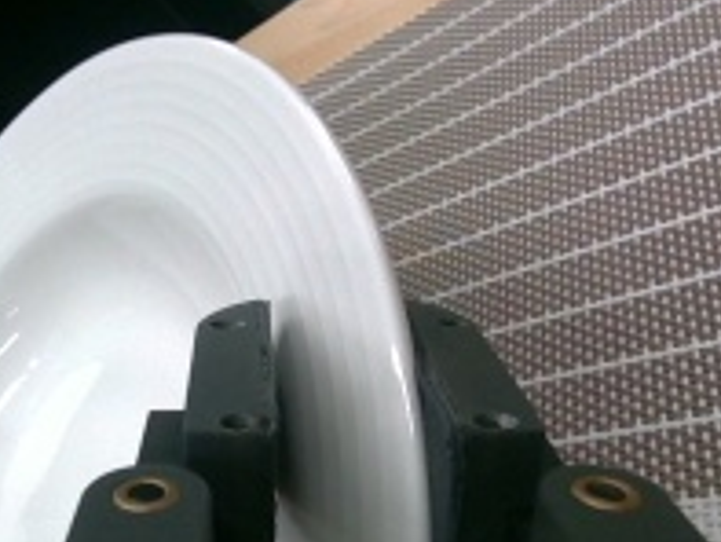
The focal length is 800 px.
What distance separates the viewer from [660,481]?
127mm

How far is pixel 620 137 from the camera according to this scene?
0.555 feet

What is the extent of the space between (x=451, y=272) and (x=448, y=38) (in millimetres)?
80

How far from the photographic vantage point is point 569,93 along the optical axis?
0.185m

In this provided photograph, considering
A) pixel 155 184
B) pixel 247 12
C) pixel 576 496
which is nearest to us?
pixel 576 496

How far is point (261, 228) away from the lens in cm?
10.8

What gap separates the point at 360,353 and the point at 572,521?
0.030 metres

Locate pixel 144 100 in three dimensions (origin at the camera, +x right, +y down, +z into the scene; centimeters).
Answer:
(-4.3, -3.4, 15.7)

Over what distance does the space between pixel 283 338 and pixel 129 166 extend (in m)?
0.078

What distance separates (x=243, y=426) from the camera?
75 mm

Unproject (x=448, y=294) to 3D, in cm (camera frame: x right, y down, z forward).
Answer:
(1.8, 0.5, 17.6)

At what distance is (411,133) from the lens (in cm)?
21.4

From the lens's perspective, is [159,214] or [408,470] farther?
[159,214]

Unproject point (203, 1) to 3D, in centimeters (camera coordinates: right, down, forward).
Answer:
(-25.6, -43.2, 128.5)

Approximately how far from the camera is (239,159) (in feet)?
0.383

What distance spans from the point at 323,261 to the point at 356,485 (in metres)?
0.026

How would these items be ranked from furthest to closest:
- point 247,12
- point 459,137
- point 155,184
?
point 247,12 → point 459,137 → point 155,184

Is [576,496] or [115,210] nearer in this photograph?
[576,496]

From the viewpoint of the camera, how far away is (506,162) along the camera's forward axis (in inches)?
7.31

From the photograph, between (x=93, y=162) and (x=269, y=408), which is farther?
(x=93, y=162)

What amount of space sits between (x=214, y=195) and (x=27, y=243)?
0.282ft

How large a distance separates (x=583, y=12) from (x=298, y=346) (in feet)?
0.444

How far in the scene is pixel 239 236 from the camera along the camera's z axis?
4.56 inches
